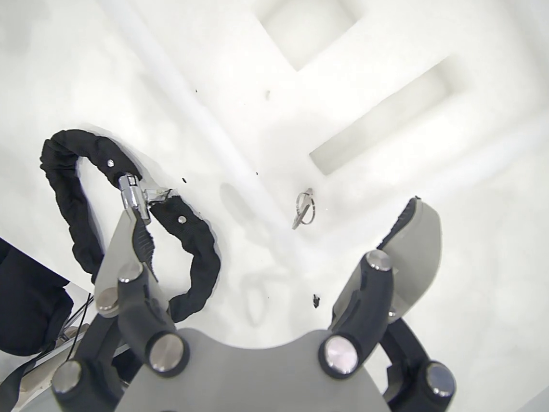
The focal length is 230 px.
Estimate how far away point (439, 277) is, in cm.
19.3
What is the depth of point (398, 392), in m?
0.067
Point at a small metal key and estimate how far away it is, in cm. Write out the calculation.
Pixel: (303, 208)
Edges: (303, 224), (308, 188)
Span in pixels = √((308 - 303)² + (224 - 188)²) = 36 px
Physical span ≈ 3.3 cm
Distance from the camera = focal length × physical span / span in pixels = 230 × 3.3 / 36 = 21.1 cm
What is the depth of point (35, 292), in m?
0.519
